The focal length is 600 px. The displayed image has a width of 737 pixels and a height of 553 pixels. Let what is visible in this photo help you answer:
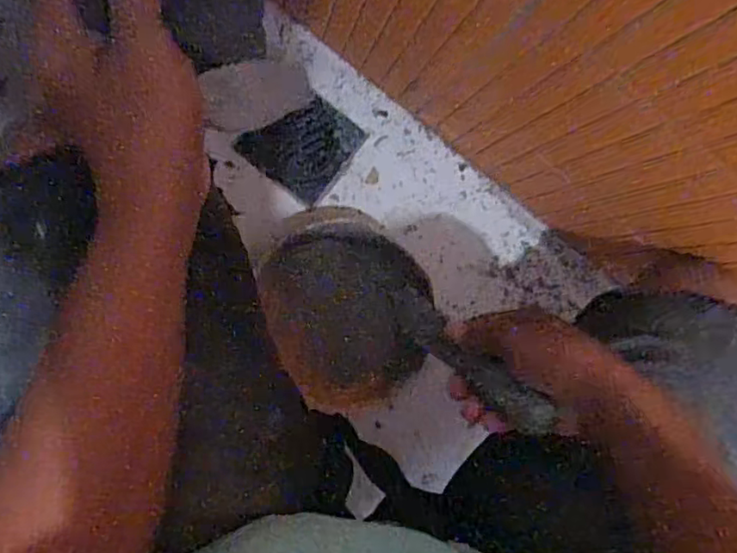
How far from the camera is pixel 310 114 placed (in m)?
0.651

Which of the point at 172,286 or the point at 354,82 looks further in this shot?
the point at 354,82

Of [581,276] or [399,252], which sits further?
[581,276]

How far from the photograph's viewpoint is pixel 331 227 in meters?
0.607

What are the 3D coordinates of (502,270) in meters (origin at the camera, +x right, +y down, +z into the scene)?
(0.154, -0.007, 0.707)

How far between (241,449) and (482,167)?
46.5cm

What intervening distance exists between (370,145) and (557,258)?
0.256 meters

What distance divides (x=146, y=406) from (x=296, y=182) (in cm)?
37.4

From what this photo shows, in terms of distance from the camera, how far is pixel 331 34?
25.73 inches

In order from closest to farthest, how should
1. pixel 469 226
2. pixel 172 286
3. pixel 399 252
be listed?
pixel 172 286 → pixel 399 252 → pixel 469 226

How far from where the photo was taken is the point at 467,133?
685mm

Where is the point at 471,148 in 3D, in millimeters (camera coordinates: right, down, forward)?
(116, -145, 690)

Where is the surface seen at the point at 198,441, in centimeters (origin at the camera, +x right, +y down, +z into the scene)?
(-9.3, 9.0, 32.3)

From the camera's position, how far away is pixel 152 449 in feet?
1.001

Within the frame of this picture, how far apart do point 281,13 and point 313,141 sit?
13.8 centimetres

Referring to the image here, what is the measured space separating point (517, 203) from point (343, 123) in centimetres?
22.4

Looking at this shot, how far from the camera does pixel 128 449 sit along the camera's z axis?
298 mm

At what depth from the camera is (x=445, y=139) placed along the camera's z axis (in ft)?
2.268

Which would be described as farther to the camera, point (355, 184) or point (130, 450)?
point (355, 184)

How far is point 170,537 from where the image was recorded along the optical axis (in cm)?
29.3

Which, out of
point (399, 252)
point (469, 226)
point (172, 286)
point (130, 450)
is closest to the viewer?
point (130, 450)

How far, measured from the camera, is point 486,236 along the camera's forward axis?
0.704 meters

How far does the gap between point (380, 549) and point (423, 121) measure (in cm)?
48.7
